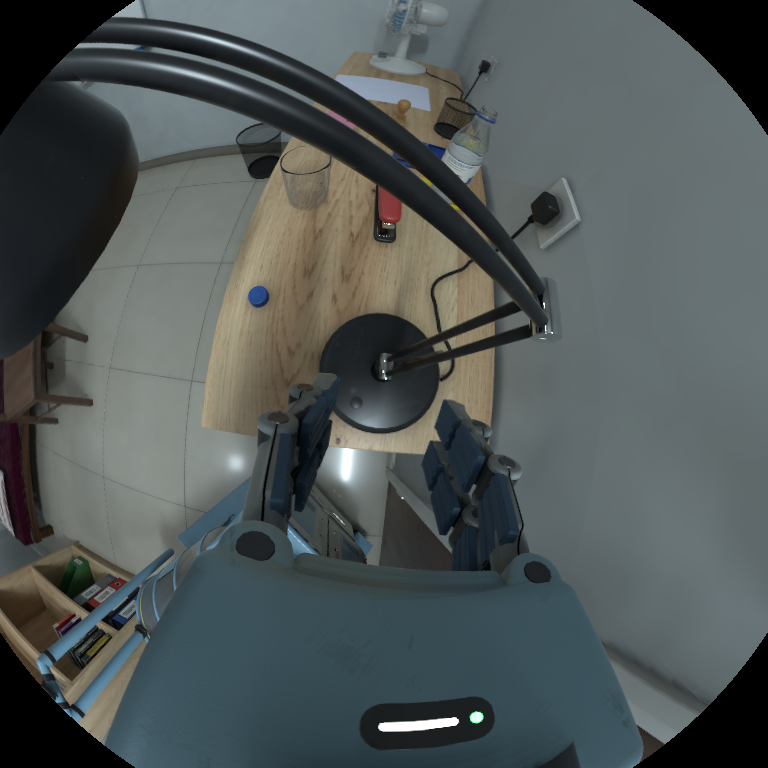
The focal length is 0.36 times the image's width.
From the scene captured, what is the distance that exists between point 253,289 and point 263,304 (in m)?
0.028

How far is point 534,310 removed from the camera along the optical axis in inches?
4.11

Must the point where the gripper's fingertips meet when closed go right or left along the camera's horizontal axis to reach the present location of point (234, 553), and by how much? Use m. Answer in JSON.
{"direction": "left", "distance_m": 0.027}

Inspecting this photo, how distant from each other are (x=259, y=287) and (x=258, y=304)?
2.6cm

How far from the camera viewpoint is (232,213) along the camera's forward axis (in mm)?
1158

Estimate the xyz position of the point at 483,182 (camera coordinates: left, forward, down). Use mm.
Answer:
(-234, 498, -475)

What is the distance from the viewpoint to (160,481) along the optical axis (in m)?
0.964

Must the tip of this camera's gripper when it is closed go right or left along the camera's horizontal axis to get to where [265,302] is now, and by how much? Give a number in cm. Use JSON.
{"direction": "left", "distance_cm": 17.2}

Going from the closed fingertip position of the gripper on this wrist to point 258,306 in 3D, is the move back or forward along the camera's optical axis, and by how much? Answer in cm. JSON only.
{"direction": "forward", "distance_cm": 21.6}

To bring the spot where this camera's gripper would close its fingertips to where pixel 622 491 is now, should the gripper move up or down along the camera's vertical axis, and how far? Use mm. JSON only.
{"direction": "down", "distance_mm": 68}

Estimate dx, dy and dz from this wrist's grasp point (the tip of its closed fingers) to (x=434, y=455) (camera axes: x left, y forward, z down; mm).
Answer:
(-29, 6, 11)

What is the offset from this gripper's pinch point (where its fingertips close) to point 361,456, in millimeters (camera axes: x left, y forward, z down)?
(96, 1008, 282)

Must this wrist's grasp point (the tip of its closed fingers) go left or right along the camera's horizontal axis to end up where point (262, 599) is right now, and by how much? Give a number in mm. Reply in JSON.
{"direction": "left", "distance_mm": 19}

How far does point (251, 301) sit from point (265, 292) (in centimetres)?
2.4

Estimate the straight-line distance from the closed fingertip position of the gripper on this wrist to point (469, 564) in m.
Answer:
0.080

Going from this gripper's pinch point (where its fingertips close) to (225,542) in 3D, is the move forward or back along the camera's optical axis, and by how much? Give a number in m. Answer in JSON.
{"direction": "back", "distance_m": 0.106}

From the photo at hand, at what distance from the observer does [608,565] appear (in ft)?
0.513

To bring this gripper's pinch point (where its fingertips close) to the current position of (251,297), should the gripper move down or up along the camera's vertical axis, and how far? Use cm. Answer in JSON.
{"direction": "up", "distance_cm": 15.5}

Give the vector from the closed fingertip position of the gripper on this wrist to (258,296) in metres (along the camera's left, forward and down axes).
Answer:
(0.181, 0.210, -0.156)

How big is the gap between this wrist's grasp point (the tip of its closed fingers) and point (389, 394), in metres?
0.220
